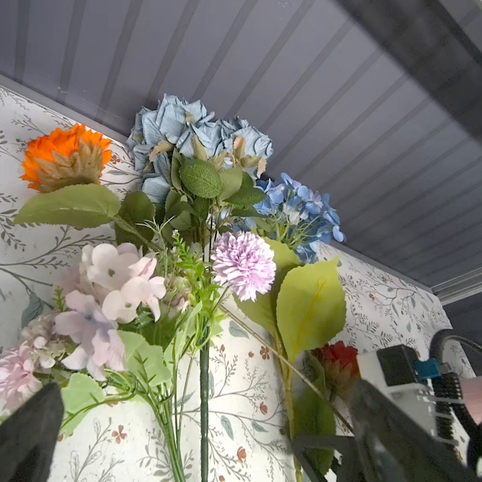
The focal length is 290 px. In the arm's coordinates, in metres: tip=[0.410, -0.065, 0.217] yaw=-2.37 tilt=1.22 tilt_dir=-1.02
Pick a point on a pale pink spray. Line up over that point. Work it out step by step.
Pale pink spray: pixel (113, 286)
Where the gripper would land: (75, 454)
Error right in the image ≈ -0.019 m, after correcting for the viewing angle (in raw pixels, the point is right of the landing spot)
Error up in the image ≈ 0.078 m
Image right, in the arm's axes = (cos(yaw), sin(yaw)) = (cos(-2.37), sin(-2.37)) = (-0.717, -0.697)
Image up, in the arm's axes = (-sin(yaw), cos(yaw)) = (0.697, -0.717)
Move = error right × image right + error up × image up = -0.019 × (-0.717, -0.697) + 0.078 × (0.697, -0.717) = (0.068, -0.043) m
Target = tip + move = (0.410, -0.065) + (0.068, -0.043) = (0.478, -0.108) m
Distance to move = √(0.068² + (-0.043)²) = 0.080 m
Already lined up (within 0.02 m)? 0.080 ≥ 0.02, so no
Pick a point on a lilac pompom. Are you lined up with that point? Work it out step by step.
Lilac pompom: pixel (243, 264)
Where the gripper would land: (75, 454)
Error right in the image ≈ 0.086 m
Error up in the image ≈ 0.121 m
Image right, in the arm's axes = (cos(yaw), sin(yaw)) = (cos(-2.37), sin(-2.37)) = (-0.717, -0.697)
Image up, in the arm's axes = (-sin(yaw), cos(yaw)) = (0.697, -0.717)
Move = error right × image right + error up × image up = 0.086 × (-0.717, -0.697) + 0.121 × (0.697, -0.717) = (0.023, -0.147) m
Target = tip + move = (0.410, -0.065) + (0.023, -0.147) = (0.433, -0.212) m
Distance to move = √(0.023² + (-0.147)²) = 0.149 m
Lined up (within 0.02 m)? 0.149 ≥ 0.02, so no
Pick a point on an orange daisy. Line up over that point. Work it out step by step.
Orange daisy: pixel (66, 156)
Where the gripper would land: (75, 454)
Error right in the image ≈ -0.080 m
Error up in the image ≈ 0.220 m
Image right, in the arm's axes = (cos(yaw), sin(yaw)) = (cos(-2.37), sin(-2.37)) = (-0.717, -0.697)
Image up, in the arm's axes = (-sin(yaw), cos(yaw)) = (0.697, -0.717)
Move = error right × image right + error up × image up = -0.080 × (-0.717, -0.697) + 0.220 × (0.697, -0.717) = (0.211, -0.102) m
Target = tip + move = (0.410, -0.065) + (0.211, -0.102) = (0.621, -0.167) m
Distance to move = √(0.211² + (-0.102)²) = 0.234 m
Already lined up (within 0.02 m)? 0.234 ≥ 0.02, so no
